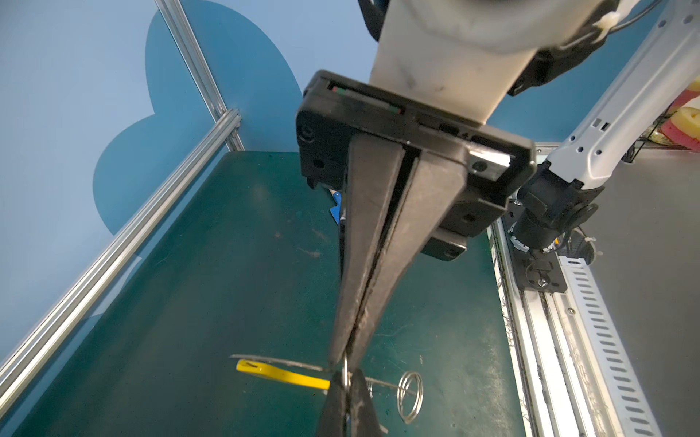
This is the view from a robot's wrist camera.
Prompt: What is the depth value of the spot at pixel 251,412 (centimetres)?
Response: Somewhere near 33.6 centimetres.

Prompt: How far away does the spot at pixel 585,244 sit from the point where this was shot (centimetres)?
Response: 43.1 centimetres, roughly.

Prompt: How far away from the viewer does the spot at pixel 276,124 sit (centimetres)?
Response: Its depth is about 67.5 centimetres.

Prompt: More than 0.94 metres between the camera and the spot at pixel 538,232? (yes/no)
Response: no

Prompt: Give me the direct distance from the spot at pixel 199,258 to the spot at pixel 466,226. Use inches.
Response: I'd say 20.5 inches.

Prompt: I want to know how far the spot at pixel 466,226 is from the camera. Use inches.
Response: Looks like 5.0 inches.

